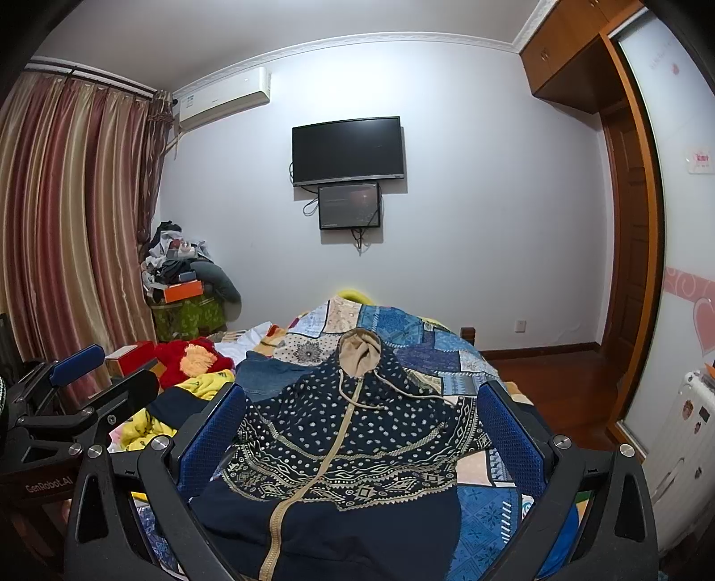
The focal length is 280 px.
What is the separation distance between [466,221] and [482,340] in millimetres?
863

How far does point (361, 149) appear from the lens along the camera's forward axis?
156.8 centimetres

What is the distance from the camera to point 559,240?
1.58m

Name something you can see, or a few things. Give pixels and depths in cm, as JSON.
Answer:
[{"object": "bed", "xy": [447, 349], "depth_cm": 89.4}]

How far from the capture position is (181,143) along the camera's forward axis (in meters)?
1.75

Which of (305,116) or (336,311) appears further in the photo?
(305,116)

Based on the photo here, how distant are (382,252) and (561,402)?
1517mm

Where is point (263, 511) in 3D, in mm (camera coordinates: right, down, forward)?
(-122, 262, 253)

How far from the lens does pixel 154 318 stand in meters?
1.64

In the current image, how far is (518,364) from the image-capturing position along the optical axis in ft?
5.73

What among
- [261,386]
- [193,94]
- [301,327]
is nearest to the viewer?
[261,386]

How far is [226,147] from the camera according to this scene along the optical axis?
1.72 metres

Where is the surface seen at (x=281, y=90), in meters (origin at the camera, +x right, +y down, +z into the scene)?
(-0.595, -1.592, 1.551)

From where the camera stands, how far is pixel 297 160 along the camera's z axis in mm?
1635

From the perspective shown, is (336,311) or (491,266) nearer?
(336,311)

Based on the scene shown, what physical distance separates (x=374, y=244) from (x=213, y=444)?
176.4cm

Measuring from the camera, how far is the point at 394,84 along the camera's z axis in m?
1.46

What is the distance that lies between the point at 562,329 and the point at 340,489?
216.1 centimetres
